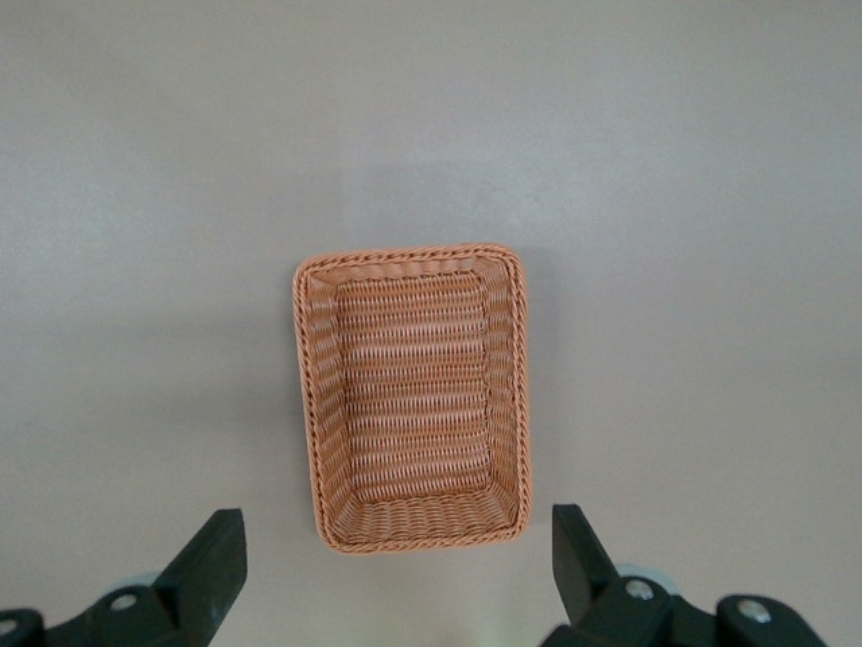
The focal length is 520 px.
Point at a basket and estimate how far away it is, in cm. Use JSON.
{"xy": [411, 336], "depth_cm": 61.6}
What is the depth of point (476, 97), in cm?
57.9
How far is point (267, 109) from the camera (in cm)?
57.5
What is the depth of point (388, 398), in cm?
62.7
